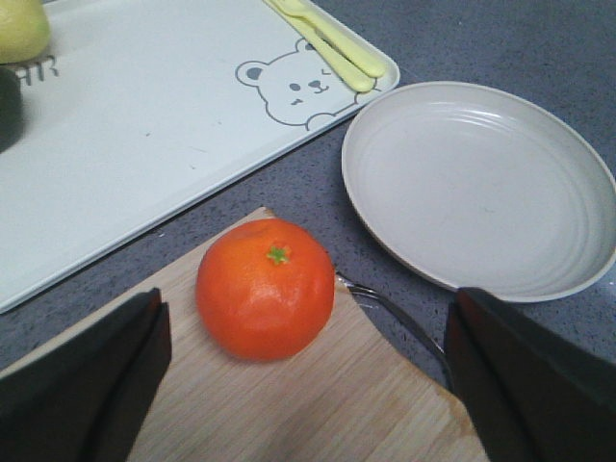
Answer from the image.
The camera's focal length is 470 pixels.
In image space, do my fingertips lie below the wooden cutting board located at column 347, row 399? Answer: nope
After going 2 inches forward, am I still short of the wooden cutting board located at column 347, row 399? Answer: yep
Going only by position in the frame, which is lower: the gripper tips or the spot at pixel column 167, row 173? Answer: the gripper tips
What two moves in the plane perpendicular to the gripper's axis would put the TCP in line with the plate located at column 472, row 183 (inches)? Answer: 5.1 inches right, 1.4 inches down
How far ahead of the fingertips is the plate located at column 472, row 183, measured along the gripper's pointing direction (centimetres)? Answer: ~24.9 centimetres
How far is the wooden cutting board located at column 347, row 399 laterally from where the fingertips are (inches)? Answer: 0.9 inches right
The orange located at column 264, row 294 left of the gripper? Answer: yep
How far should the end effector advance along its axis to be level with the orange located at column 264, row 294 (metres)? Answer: ~0.096 metres
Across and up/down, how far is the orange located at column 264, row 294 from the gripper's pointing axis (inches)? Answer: 0.7 inches left, 1.6 inches down
